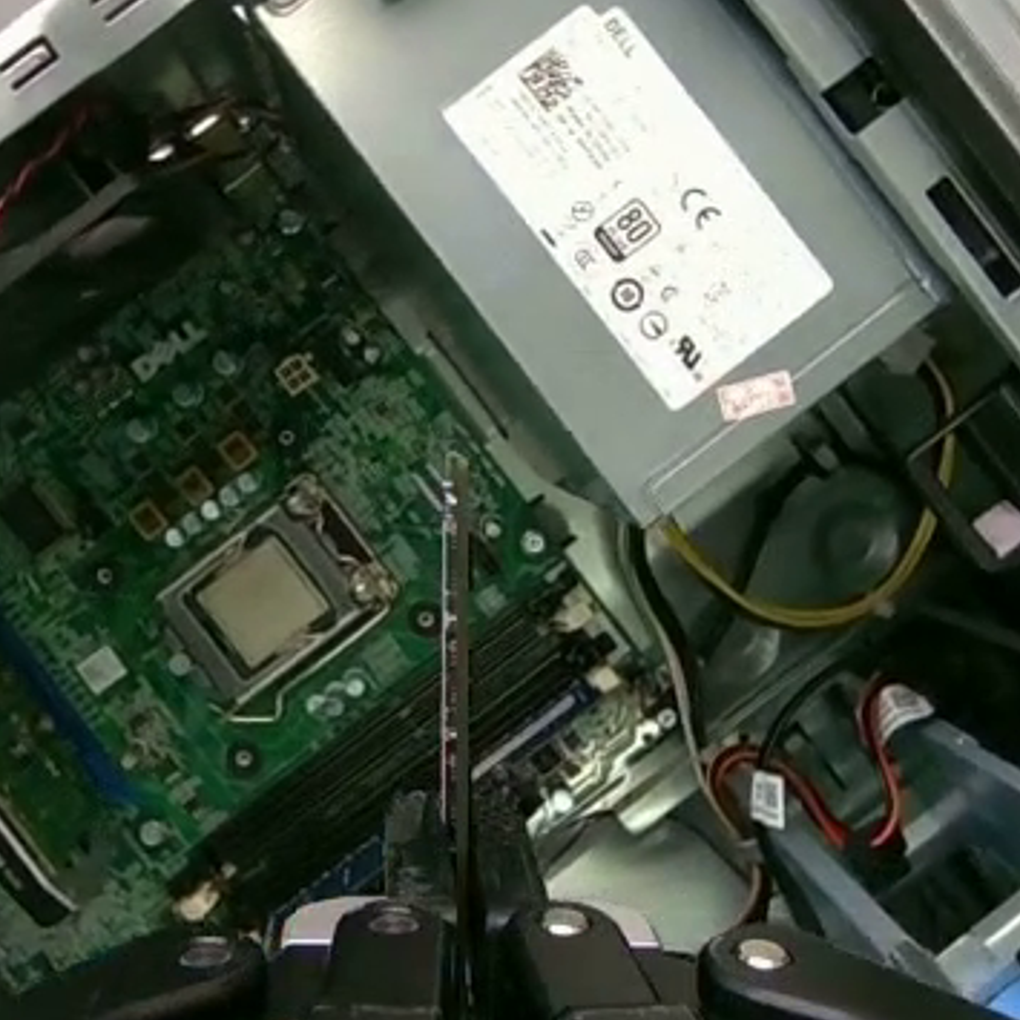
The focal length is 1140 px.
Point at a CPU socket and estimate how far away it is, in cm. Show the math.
Pixel: (294, 584)
Edge pixels: (202, 667), (357, 535)
Size in pixels = sqrt((357 - 202)^2 + (667 - 535)^2) = 204 px
Real size: about 6.6 cm
Distance from the camera = focal length * real size / size in pixels = 1140 * 6.6 / 204 = 36.9 cm
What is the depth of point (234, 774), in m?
0.373
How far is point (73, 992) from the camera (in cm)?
10.2
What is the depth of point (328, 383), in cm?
37.3
